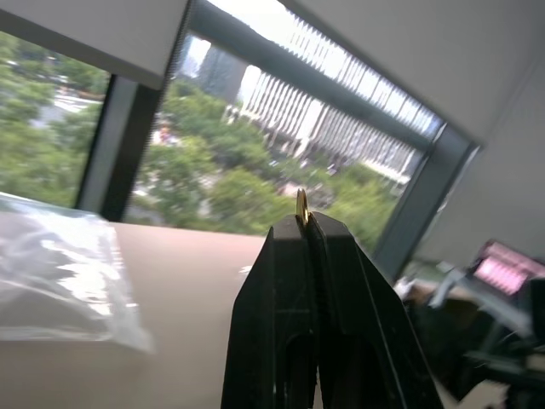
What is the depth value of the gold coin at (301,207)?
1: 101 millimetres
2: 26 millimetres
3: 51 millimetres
1
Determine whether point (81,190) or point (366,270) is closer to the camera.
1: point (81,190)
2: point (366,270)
2
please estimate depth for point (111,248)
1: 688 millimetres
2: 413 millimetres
2
